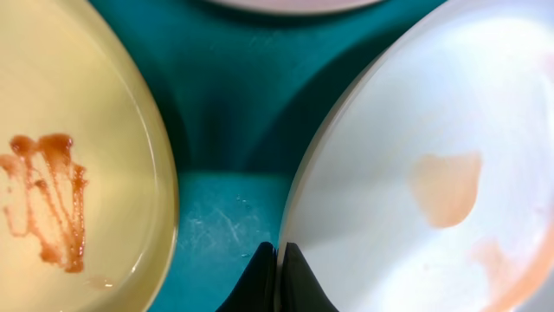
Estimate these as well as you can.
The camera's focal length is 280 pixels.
Give the depth of the point at (48, 48) relative to the camera. In mm, please. Answer in JSON.
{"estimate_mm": 100}
Please compute the straight-line distance between the point at (243, 249) and the point at (376, 217). In mm, please. Answer in JSON.
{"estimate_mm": 66}
Estimate the distance between the camera and the point at (124, 275). In mm, please. Answer in JSON.
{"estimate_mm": 129}
Where along the depth axis is the point at (243, 249), counting from the camera in mm? Answer in JSON.
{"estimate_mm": 135}
how far the point at (124, 275) from the point at (138, 199)
In mm, please. Answer in JSON.
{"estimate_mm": 40}
How far off is the point at (376, 217) from whoever took this picture in mm? Answer in JSON.
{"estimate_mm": 102}
The point at (138, 199) is how far from the camera in mm? Answer in JSON.
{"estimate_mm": 119}
The point at (187, 225) is how far from the camera in mm? Answer in JSON.
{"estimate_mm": 128}
